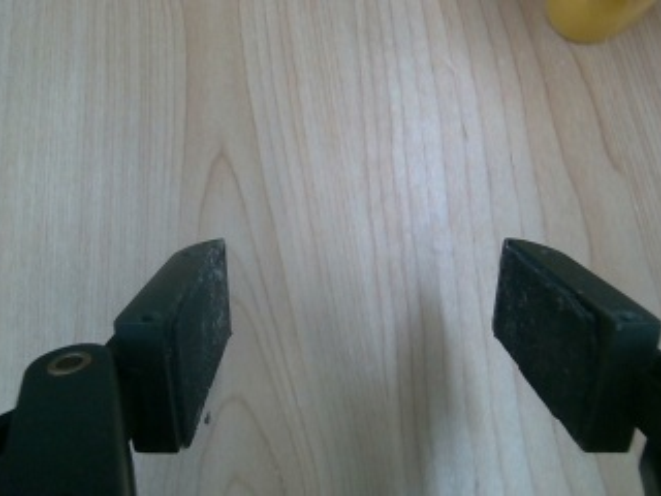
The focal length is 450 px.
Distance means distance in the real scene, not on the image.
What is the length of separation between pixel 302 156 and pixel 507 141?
0.068m

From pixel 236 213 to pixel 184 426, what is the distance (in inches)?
3.19

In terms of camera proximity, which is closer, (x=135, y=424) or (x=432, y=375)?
(x=135, y=424)

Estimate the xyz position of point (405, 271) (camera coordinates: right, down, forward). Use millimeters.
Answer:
(23, 7, 137)

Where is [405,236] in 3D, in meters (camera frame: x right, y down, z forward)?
(0.024, -0.004, 0.140)

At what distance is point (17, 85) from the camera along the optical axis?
0.152m

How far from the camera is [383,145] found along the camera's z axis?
0.486 feet

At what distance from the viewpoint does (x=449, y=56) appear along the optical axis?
15.7 centimetres

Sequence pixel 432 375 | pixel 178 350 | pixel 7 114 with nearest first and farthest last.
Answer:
pixel 178 350, pixel 432 375, pixel 7 114

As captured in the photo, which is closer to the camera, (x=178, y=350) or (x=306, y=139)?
(x=178, y=350)

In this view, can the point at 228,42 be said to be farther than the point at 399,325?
Yes

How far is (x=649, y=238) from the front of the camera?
0.141 meters

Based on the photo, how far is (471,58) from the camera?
0.157 metres

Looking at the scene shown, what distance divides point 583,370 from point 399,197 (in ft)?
0.271

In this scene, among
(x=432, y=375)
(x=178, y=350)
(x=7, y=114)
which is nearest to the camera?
(x=178, y=350)

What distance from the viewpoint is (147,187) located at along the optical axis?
0.144m

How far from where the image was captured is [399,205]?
0.468ft

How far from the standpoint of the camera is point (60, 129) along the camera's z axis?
0.148 meters

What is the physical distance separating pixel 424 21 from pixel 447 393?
127 mm

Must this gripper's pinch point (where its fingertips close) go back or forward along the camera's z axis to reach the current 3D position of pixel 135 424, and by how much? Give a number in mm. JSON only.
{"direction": "back", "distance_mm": 43}

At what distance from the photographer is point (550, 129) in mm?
150

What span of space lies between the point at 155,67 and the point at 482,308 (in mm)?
135

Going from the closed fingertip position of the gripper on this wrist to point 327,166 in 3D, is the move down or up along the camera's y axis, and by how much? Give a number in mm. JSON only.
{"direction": "up", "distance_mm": 33}

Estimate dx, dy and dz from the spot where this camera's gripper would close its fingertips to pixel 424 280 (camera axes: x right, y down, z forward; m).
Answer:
(0.020, 0.003, 0.024)

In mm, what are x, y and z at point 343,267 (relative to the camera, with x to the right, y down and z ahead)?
(4, 6, 137)

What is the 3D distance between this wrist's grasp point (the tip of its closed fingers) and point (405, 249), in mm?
31
